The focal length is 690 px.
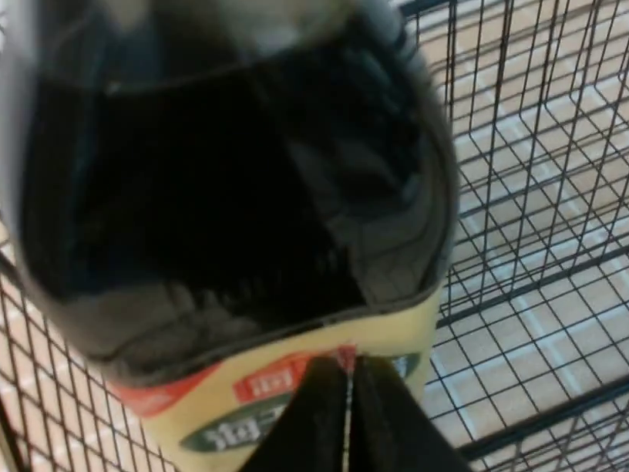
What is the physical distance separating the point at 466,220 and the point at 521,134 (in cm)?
6.3

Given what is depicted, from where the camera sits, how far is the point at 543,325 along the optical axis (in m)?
0.312

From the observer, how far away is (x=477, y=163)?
0.363 m

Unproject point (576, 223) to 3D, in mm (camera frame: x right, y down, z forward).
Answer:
(126, -6, 332)

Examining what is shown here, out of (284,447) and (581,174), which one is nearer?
(284,447)

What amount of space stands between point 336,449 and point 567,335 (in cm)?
24.7

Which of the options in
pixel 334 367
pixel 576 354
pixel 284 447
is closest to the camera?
pixel 284 447

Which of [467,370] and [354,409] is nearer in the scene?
[354,409]

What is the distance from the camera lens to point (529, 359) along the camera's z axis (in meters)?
0.305

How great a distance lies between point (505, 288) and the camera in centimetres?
32.4

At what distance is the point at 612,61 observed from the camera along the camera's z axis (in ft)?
1.285

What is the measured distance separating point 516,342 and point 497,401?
1.13 inches

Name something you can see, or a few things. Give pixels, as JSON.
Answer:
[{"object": "gold-cap bottle", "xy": [223, 181]}]

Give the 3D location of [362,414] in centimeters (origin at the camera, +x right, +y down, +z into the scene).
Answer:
(0.7, 2.5, 9.6)

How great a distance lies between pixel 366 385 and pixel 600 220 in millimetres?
263

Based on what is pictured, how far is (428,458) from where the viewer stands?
0.083 m

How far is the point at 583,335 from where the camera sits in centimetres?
30.7

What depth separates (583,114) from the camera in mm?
369
